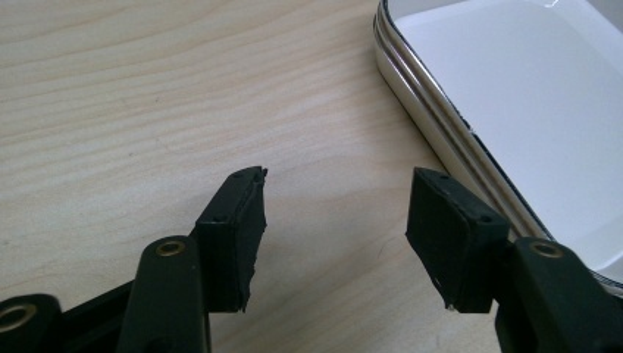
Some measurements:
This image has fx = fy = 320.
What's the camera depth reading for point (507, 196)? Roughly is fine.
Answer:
About 11 centimeters.
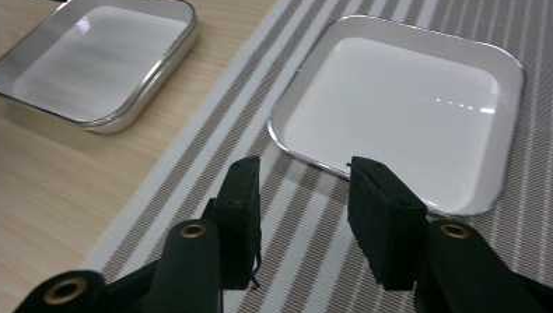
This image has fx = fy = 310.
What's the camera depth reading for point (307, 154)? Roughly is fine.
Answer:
About 22 centimeters.
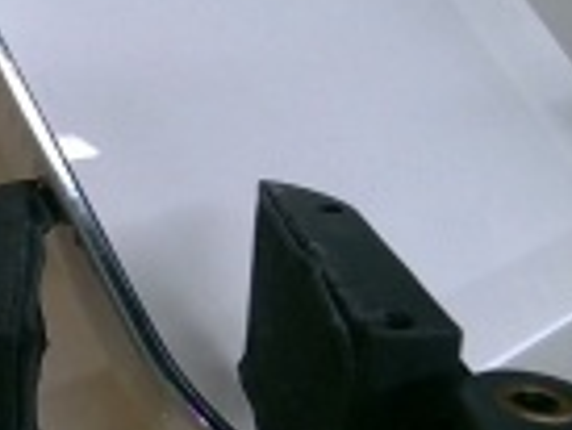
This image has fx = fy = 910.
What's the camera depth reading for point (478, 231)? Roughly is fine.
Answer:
About 17 centimeters.
